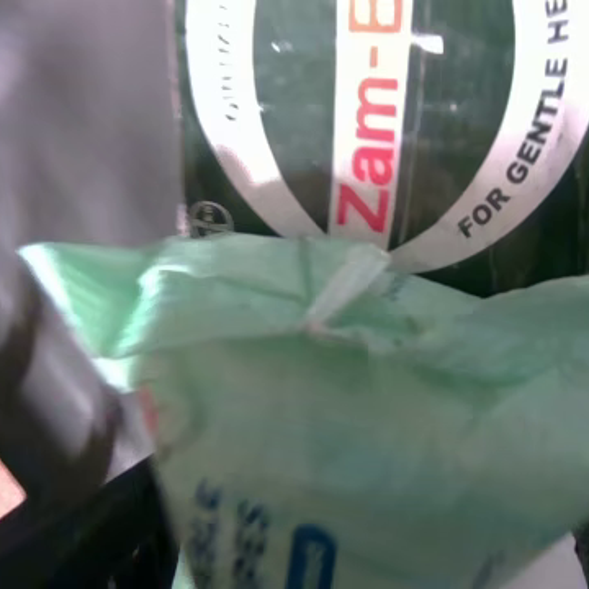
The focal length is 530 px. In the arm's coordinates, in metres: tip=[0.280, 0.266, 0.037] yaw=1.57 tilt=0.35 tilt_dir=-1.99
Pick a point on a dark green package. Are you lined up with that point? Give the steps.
Dark green package: at (401, 131)
Going straight down, the gripper lands at: (396, 430)
Error right in the picture ≈ 0.006 m
Error up in the picture ≈ 0.060 m
Picture right, in the arm's axes = (cos(yaw), sin(yaw)) = (cos(1.57), sin(1.57)) = (0.001, 1.000)
Picture up, in the arm's axes = (-sin(yaw), cos(yaw)) = (-1.000, 0.001)
Move = error right * picture right + error up * picture up = 0.006 * (0.001, 1.000) + 0.060 * (-1.000, 0.001) = (-0.060, 0.006) m
Target = tip + move = (0.280, 0.266) + (-0.060, 0.006) = (0.220, 0.272) m
Length of the move = sqrt((-0.060)^2 + 0.006^2) = 0.060 m
Lined up (within 0.02 m)? 0.060 >= 0.02, so no
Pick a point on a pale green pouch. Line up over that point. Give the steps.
Pale green pouch: at (434, 411)
Going straight down, the gripper lands at: (396, 430)
Error right in the picture ≈ 0.017 m
Error up in the picture ≈ 0.036 m
Picture right, in the arm's axes = (cos(yaw), sin(yaw)) = (cos(1.57), sin(1.57)) = (0.001, 1.000)
Picture up, in the arm's axes = (-sin(yaw), cos(yaw)) = (-1.000, 0.001)
Move = error right * picture right + error up * picture up = 0.017 * (0.001, 1.000) + 0.036 * (-1.000, 0.001) = (-0.036, 0.017) m
Target = tip + move = (0.280, 0.266) + (-0.036, 0.017) = (0.244, 0.283) m
Length of the move = sqrt((-0.036)^2 + 0.017^2) = 0.040 m
Already lined up (within 0.02 m)? 0.040 >= 0.02, so no
